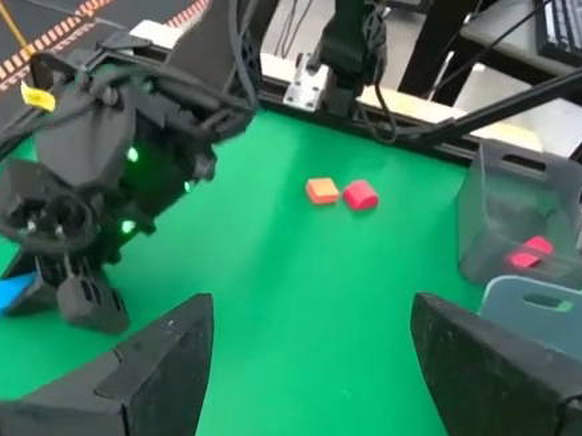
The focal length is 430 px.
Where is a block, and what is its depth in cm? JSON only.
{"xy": [361, 195], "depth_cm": 54.5}
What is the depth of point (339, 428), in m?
0.364
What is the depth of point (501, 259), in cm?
46.6
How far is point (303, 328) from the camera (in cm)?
42.3
